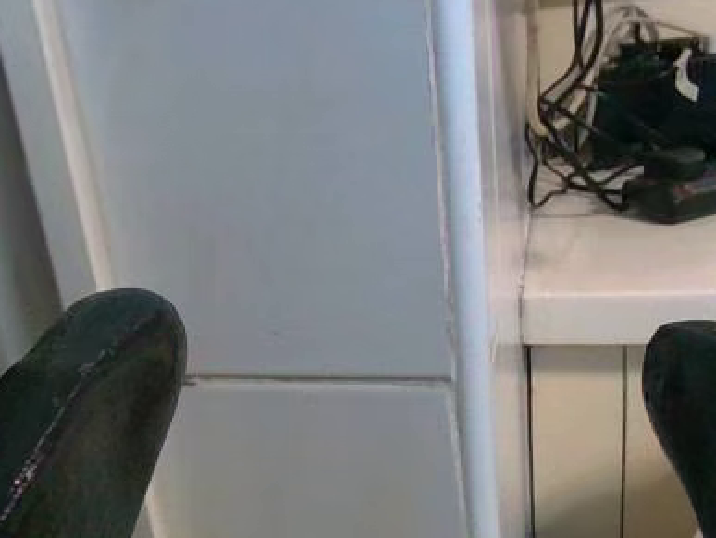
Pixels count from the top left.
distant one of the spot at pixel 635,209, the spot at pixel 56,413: the spot at pixel 635,209
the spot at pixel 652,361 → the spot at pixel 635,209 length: 0.551m
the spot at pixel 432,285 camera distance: 0.243m
